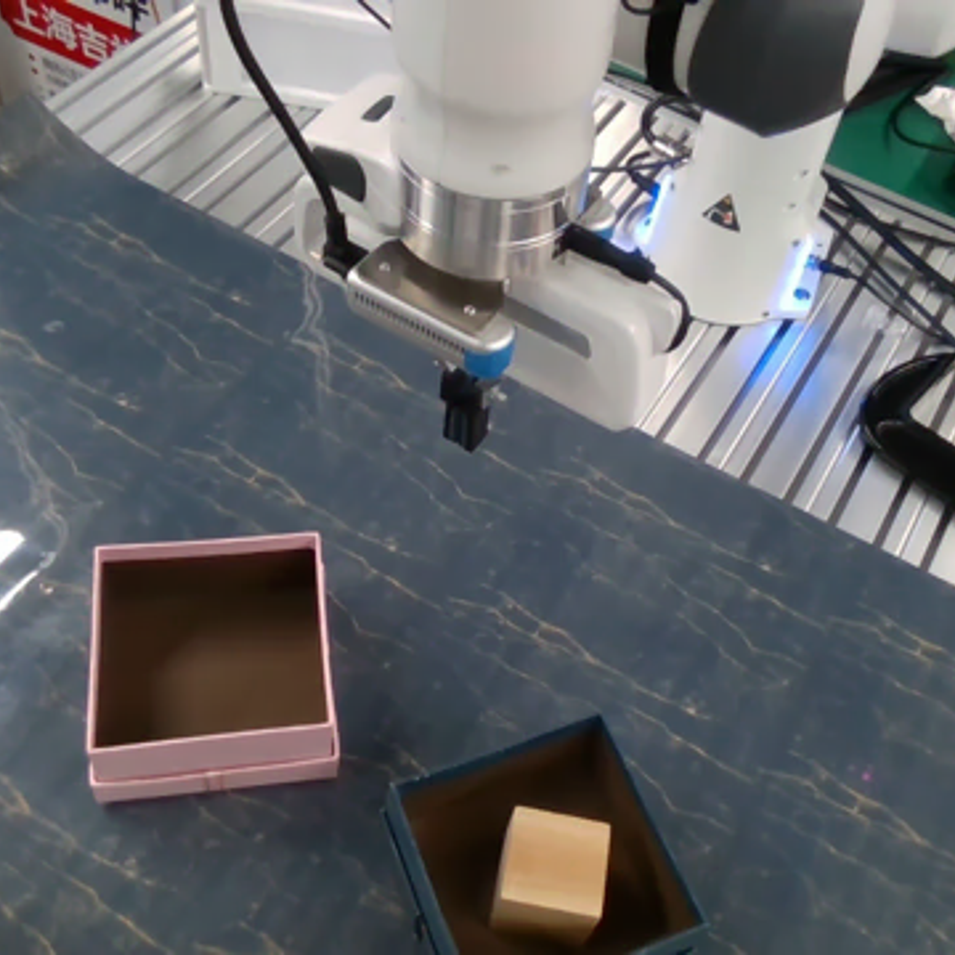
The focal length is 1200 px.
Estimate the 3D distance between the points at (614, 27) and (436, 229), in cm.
11.2
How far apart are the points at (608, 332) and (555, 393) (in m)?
0.059
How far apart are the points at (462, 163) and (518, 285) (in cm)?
7.9
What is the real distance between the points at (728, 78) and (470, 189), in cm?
11.3
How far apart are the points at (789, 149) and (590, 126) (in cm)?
53.5
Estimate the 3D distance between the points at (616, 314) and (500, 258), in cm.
5.8
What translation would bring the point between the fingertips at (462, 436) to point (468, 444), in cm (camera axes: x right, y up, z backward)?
0.4, -0.5, 1.3
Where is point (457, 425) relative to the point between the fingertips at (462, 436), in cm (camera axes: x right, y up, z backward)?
-0.2, 0.5, 2.0
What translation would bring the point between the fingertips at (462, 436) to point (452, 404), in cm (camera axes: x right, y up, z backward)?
-0.4, 1.6, 3.1
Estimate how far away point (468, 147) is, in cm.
47.4
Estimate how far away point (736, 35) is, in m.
0.470
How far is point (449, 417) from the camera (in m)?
0.663
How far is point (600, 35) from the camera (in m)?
0.447
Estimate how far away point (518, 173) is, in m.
0.481
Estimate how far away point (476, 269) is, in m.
0.521
